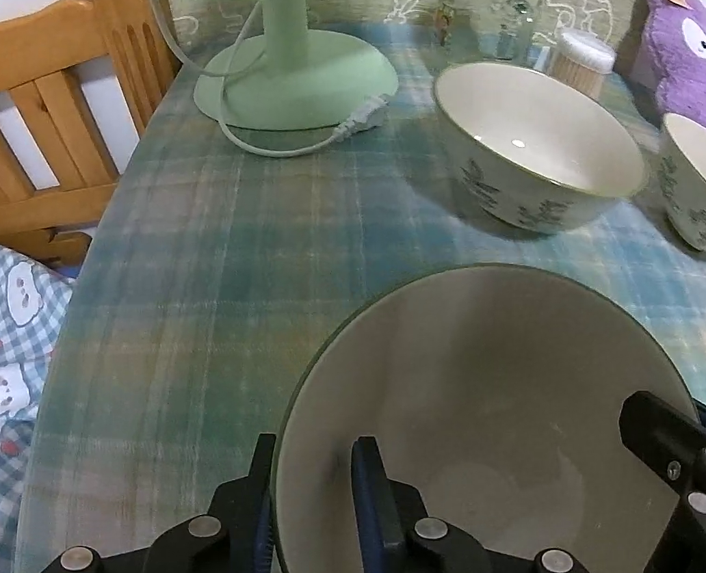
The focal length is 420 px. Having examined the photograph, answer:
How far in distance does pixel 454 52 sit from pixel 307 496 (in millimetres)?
344

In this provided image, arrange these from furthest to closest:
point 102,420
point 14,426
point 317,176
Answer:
point 14,426 → point 317,176 → point 102,420

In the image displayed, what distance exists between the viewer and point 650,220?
263 millimetres

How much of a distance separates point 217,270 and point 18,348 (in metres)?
0.44

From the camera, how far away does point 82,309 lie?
194 mm

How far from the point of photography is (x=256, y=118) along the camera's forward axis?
28.3 centimetres

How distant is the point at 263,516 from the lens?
0.257 feet

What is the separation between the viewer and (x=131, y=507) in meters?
0.14

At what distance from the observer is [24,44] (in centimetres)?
30.9

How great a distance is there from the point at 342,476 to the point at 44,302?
55.5 centimetres

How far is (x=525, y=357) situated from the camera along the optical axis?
127mm

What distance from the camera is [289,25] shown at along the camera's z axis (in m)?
0.28

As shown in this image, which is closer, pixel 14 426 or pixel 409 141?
pixel 409 141

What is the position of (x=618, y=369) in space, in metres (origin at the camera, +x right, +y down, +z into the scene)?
(0.085, 0.023, 0.113)

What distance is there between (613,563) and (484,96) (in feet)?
0.79

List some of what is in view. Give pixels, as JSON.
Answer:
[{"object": "glass jar", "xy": [498, 3]}]

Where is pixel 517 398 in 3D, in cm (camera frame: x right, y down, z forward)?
(5.6, 3.6, 13.1)

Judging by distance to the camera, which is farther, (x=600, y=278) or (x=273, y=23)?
(x=273, y=23)
